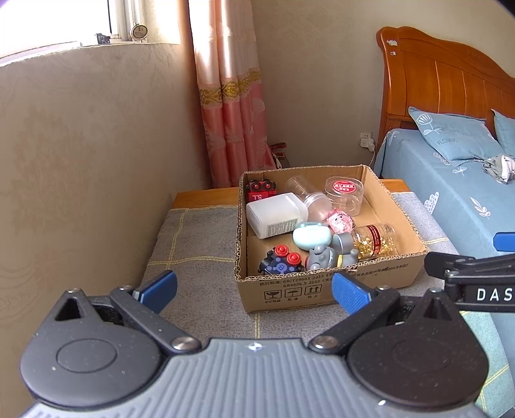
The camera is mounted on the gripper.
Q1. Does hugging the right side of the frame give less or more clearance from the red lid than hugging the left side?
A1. less

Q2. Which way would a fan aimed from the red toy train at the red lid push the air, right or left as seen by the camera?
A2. right

